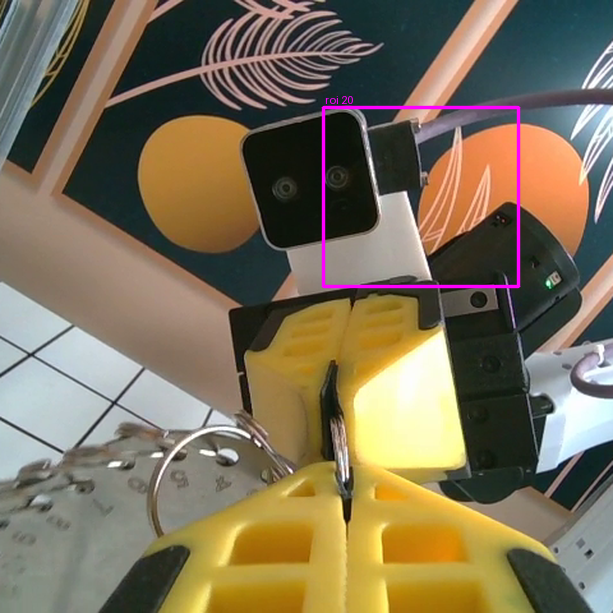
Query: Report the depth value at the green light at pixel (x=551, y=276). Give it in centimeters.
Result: 23.9
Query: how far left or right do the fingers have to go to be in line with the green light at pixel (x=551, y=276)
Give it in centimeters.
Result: right 10.0
